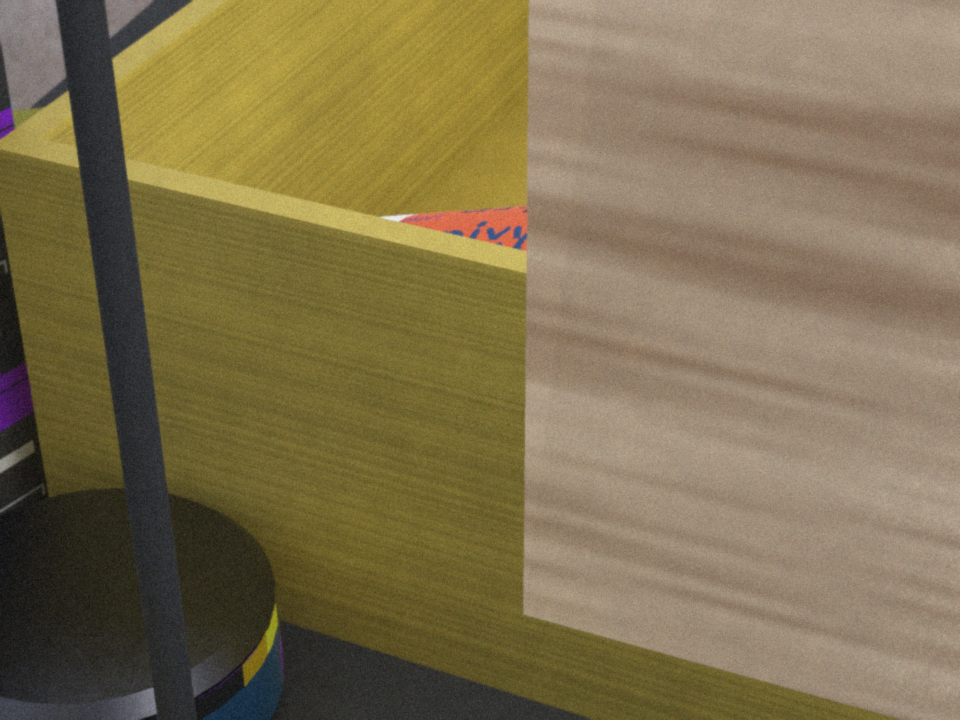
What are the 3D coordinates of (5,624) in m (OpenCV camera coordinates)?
(-0.108, 0.060, 0.483)

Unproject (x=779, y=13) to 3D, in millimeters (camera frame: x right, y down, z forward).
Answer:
(35, -40, 245)

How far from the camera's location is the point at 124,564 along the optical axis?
19.67 inches

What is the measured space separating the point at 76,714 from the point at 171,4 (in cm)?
44.2

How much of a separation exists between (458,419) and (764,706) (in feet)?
0.309

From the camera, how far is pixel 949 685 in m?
0.283

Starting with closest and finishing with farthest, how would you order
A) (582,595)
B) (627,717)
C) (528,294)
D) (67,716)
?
(528,294), (582,595), (67,716), (627,717)

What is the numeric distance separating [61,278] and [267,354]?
2.23 inches

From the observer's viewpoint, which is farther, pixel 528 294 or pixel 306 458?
pixel 306 458

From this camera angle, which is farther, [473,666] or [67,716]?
[473,666]

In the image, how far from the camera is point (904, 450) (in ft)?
0.878

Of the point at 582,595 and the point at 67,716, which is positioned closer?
the point at 582,595

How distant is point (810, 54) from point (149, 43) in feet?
1.047

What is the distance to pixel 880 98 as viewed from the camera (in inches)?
9.66

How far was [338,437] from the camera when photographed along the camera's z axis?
0.492 m

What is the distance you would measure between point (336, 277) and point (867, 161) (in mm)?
230

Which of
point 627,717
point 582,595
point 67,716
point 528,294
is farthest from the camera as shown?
point 627,717

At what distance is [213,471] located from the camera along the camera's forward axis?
0.517m

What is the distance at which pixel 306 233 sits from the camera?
0.464 m

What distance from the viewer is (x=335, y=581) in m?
0.519

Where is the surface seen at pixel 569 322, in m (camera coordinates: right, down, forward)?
(0.012, -0.005, 0.279)

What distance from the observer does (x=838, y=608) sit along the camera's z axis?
11.19 inches

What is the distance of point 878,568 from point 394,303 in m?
0.202
